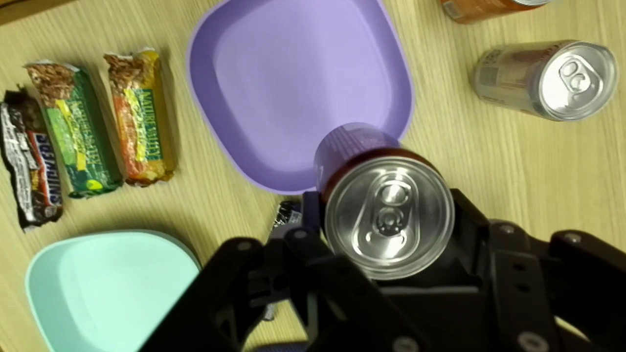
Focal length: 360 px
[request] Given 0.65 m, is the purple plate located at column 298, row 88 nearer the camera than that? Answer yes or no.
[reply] yes
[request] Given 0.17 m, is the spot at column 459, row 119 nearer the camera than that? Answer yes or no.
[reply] no
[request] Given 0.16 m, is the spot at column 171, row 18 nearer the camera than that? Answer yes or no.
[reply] no
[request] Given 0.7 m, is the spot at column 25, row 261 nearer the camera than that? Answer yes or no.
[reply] yes
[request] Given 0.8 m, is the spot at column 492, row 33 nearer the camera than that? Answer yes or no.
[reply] yes
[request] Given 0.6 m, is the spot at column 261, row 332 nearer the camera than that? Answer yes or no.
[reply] yes
